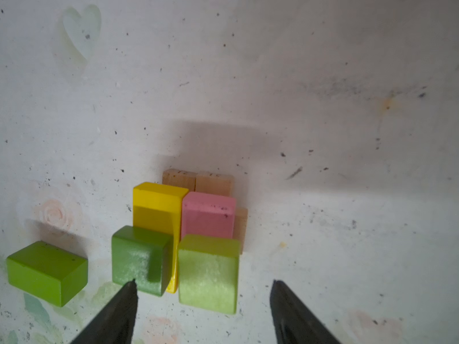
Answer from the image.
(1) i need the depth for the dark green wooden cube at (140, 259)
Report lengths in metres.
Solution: From the viewpoint of this photo, the dark green wooden cube at (140, 259) is 0.100 m away.
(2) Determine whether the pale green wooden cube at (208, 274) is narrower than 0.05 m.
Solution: yes
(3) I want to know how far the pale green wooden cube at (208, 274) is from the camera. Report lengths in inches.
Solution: The distance between the lens and the pale green wooden cube at (208, 274) is 3.6 in.
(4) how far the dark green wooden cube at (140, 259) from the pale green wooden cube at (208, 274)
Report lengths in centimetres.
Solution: A string stretched from the dark green wooden cube at (140, 259) to the pale green wooden cube at (208, 274) would measure 3.6 cm.
